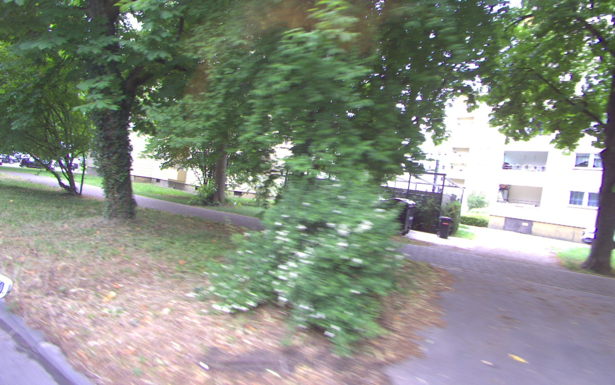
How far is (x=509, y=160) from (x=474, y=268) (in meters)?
23.4

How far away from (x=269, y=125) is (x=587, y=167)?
31.9 meters

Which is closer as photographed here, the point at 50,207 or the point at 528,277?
the point at 528,277

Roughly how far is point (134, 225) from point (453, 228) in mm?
14042

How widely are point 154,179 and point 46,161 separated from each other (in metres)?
18.6

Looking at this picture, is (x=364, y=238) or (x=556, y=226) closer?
(x=364, y=238)

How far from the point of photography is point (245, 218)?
12004 mm

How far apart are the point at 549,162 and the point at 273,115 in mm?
26969

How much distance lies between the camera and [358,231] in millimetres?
3036

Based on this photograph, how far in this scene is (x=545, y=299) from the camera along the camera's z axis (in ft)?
18.7

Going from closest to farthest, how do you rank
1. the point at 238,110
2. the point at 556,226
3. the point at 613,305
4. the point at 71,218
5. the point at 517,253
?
the point at 238,110
the point at 613,305
the point at 71,218
the point at 517,253
the point at 556,226

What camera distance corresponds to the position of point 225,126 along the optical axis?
5155 mm

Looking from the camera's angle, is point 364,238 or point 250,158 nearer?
point 364,238

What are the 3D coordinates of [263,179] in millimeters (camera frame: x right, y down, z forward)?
(-886, -402, 6159)

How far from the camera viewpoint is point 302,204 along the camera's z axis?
3575 millimetres

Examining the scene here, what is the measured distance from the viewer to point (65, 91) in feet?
38.0

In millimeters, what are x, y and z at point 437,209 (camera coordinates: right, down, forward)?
(6408, 429, 15823)

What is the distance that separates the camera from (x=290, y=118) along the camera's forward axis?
12.0 feet

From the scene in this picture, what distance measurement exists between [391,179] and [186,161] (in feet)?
57.9

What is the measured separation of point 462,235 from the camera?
16321 millimetres

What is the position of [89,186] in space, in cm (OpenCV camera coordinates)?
(-1289, -80, 1858)

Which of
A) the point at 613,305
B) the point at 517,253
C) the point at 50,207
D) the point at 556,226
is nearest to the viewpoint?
the point at 613,305

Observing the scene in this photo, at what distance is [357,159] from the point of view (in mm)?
3584
